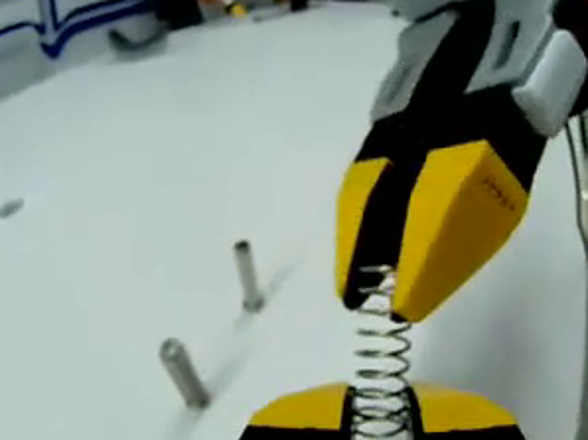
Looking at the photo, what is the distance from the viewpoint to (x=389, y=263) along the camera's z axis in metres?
0.123

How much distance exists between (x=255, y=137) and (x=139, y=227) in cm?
21.5

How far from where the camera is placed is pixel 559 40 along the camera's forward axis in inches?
3.82

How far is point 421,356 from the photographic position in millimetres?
261

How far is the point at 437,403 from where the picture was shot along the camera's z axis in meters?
0.090

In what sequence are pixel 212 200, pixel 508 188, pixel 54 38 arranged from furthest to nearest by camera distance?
pixel 54 38
pixel 212 200
pixel 508 188

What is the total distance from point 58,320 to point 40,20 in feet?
7.061

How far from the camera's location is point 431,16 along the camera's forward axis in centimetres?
16.0

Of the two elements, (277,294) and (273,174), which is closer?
(277,294)

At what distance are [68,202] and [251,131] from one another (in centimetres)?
26.0

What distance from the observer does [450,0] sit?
0.145 metres

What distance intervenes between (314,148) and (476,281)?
0.876ft

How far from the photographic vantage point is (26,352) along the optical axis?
0.273m

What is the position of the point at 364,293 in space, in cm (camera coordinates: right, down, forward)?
(1.9, 2.1, 11.7)

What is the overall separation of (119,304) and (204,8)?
136.9cm

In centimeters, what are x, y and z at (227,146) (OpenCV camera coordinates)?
(-8.5, -9.1, 52.3)

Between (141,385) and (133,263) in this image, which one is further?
(133,263)

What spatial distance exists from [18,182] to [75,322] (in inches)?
12.14

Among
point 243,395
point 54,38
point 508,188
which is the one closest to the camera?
point 508,188

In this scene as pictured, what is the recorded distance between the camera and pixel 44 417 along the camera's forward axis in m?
0.229

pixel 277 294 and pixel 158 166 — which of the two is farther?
pixel 158 166

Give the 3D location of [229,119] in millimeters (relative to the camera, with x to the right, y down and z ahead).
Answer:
(-97, -145, 599)

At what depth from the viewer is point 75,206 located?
1.424 ft
